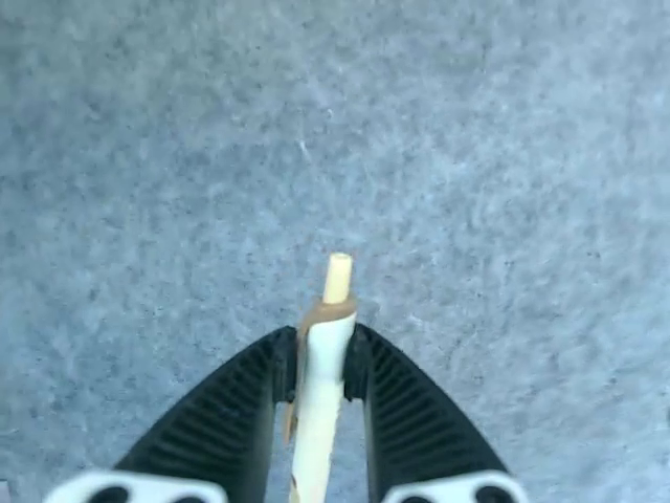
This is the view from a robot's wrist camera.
- Find the real distance, not the image one, between the spot at pixel (530, 143) and the spot at pixel (554, 148).
- ~8 mm
- Depth reading at the spot at pixel (84, 91)?
- ~158 mm
- Need to know the nearer one: the spot at pixel (319, 324) or the spot at pixel (455, 282).
- The spot at pixel (319, 324)
- Guess how far the spot at pixel (442, 378) is from the lens.
- ~198 mm
- What's the straight distance from the spot at pixel (319, 324) over to the spot at pixel (146, 225)?
- ~93 mm
- Give the depth of the spot at pixel (146, 225) relative to the camera.
- ~176 mm
- How much is the distance from the spot at pixel (84, 91) to the spot at pixel (455, 282)?
- ~146 mm
